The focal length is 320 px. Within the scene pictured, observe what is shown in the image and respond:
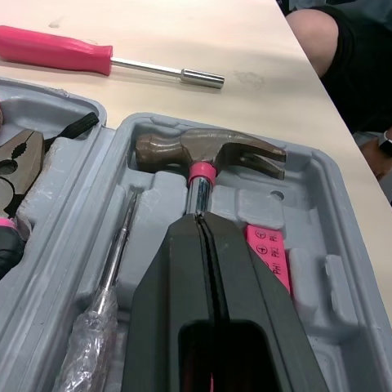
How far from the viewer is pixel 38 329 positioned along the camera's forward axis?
87mm

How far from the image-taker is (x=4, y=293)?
0.314 ft

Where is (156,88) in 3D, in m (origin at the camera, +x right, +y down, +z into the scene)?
(-0.029, -0.078, 0.231)

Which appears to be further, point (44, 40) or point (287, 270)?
point (44, 40)

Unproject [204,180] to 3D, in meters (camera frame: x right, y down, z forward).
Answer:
(0.004, -0.007, 0.149)

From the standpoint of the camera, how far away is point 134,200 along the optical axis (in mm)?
138

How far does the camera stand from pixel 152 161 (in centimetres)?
15.8

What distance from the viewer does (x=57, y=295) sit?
0.313 feet

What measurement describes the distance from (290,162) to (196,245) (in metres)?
0.122

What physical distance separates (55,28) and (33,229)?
0.727ft

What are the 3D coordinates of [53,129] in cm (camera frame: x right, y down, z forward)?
(-7.9, -3.7, 17.1)

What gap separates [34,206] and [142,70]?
0.154 metres

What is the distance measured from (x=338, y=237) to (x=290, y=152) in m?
0.055

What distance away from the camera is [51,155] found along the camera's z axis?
0.142 meters

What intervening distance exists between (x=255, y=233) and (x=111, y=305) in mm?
65

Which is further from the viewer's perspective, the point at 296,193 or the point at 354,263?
the point at 296,193

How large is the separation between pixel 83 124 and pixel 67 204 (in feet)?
0.173

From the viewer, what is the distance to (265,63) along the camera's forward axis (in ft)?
0.993

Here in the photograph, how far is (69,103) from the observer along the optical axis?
167mm

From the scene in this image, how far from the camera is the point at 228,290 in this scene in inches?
2.43

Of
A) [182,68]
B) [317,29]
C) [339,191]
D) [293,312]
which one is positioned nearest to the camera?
[293,312]

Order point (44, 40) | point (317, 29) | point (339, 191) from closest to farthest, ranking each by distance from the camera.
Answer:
point (339, 191)
point (44, 40)
point (317, 29)

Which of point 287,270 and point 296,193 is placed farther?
point 296,193
